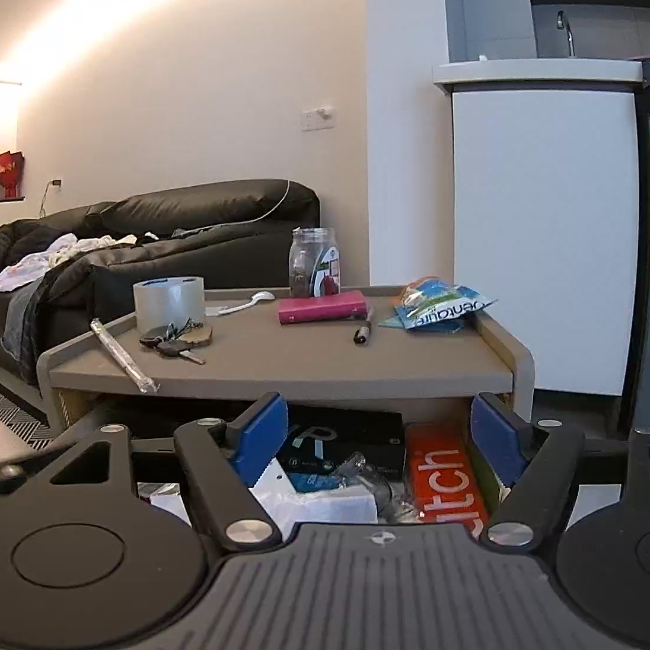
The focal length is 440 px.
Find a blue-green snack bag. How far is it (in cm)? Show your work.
Location: (440, 308)
Opposite edges: (396, 310), (474, 290)
Size in the image = sqrt((474 - 396)**2 + (310 - 290)**2) = 81 px
True size ~ 9.4 cm
Distance = focal length * true size / size in the image = 440 * 9.4 / 81 = 51.1 cm
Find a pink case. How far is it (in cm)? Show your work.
Location: (322, 306)
Opposite edges: (277, 310), (366, 304)
Size in the image = sqrt((366 - 277)**2 + (310 - 304)**2) = 89 px
True size ~ 10.2 cm
Distance = focal length * true size / size in the image = 440 * 10.2 / 89 = 50.4 cm
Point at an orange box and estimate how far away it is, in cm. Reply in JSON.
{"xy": [446, 477], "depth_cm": 32.6}
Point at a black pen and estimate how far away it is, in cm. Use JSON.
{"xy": [363, 331], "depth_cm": 42.1}
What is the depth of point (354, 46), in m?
1.644
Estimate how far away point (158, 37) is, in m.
2.038
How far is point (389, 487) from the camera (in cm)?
32.5
